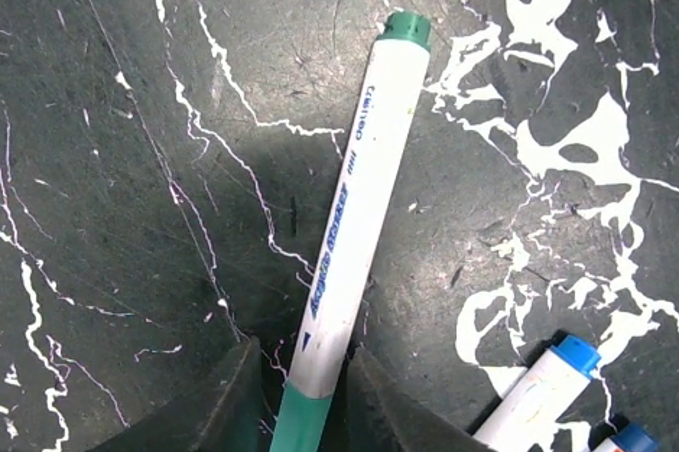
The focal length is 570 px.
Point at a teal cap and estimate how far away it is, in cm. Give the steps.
Position in the image: (301, 418)
Edge pixels: (273, 437), (316, 449)
Apparent span = √((316 - 273)² + (449 - 437)²) = 45 px
True span ≈ 1.2 cm
Distance = focal length · true span / apparent span = 570 · 1.2 / 45 = 15.2 cm
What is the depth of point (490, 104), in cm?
13.6
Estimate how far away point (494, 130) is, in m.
0.138
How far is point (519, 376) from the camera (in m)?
0.153
